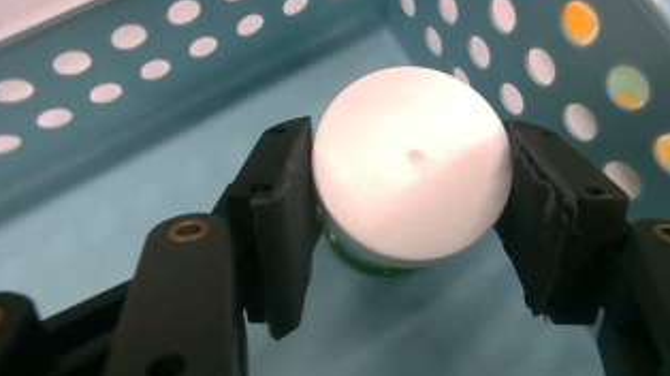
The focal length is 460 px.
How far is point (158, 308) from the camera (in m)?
0.058
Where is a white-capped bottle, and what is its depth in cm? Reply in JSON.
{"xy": [410, 163], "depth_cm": 8.3}
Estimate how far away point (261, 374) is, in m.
0.132
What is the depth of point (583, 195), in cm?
7.1
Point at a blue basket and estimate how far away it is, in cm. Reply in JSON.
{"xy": [52, 105], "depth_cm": 12.1}
